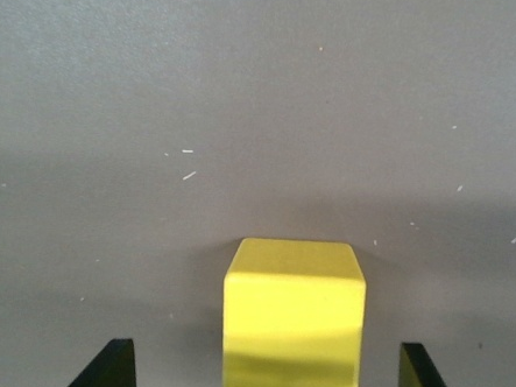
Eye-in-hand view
Sideways distance, fingertips to the block at 295,321 in inches? -> Roughly 0.3 in right for the block at 295,321.
